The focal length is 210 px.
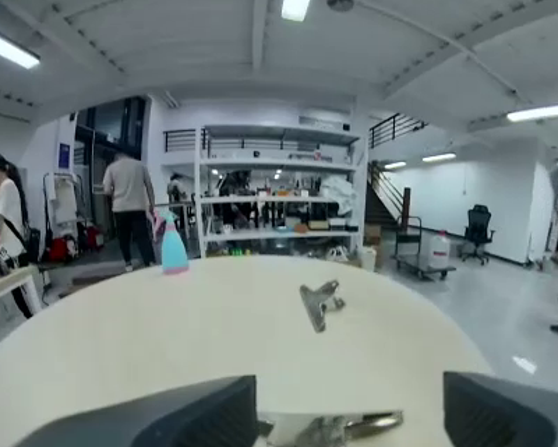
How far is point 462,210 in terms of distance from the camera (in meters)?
4.203

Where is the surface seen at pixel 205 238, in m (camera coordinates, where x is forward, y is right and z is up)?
(2.467, -0.829, -0.147)

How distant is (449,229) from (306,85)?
503.3cm

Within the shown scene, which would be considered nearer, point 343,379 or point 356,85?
point 343,379

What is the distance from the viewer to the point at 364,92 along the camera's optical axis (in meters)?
2.875

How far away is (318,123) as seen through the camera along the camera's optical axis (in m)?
8.567

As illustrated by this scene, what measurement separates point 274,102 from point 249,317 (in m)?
8.466

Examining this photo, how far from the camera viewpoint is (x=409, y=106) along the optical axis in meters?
2.974

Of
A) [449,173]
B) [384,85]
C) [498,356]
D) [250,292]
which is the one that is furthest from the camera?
[449,173]

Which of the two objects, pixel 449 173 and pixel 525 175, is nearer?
pixel 525 175

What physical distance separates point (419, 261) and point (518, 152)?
3.617 metres

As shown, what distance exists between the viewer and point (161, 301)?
48.9cm

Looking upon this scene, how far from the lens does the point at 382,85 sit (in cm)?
284.5

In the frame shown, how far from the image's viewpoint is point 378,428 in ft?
0.401

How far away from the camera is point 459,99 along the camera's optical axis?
8.058 ft

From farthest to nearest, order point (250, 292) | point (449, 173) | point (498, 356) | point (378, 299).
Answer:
point (449, 173), point (498, 356), point (250, 292), point (378, 299)

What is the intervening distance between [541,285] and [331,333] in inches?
175.66

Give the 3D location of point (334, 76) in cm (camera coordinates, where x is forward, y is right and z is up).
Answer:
(284.3, 65.5, 218.6)

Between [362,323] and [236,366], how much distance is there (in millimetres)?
215

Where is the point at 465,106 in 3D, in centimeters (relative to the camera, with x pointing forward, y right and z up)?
(258.1, 290.2, 222.6)

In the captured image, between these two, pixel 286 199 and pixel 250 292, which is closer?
pixel 250 292

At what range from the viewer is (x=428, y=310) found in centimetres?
31.4

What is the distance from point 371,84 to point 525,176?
369.3cm
